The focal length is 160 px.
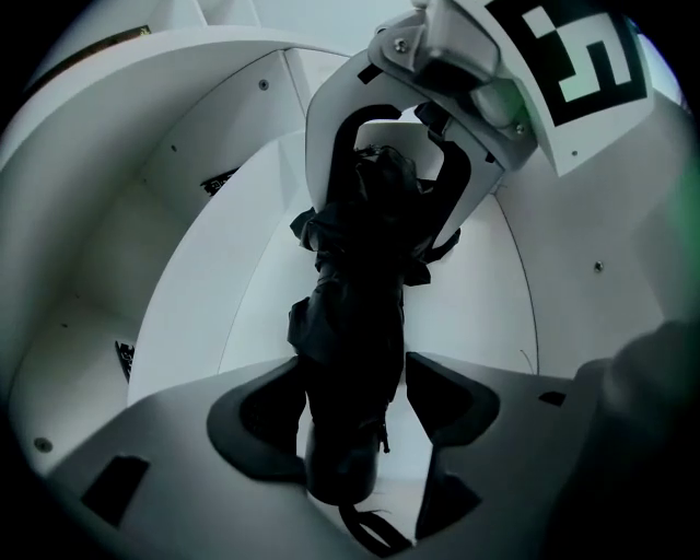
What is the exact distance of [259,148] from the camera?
0.203 metres

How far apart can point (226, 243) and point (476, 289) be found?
0.226 metres

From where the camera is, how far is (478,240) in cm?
13.8

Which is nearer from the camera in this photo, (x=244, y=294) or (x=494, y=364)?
(x=494, y=364)

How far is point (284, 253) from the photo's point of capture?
0.169 meters

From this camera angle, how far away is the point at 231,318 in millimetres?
136

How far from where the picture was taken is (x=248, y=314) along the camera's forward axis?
0.139 metres

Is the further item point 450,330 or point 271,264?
point 271,264

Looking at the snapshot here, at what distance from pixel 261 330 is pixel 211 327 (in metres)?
0.048

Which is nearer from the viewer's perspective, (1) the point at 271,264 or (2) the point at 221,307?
(2) the point at 221,307

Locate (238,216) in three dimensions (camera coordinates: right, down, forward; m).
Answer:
(-0.113, -0.061, 0.141)

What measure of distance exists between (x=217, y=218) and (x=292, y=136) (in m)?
0.146

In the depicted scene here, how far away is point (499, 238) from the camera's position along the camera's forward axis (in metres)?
0.135

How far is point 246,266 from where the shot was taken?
155 mm

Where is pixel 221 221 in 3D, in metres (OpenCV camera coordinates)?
(-0.121, -0.051, 0.125)

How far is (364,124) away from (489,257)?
194 mm

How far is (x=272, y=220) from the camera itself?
0.182 meters
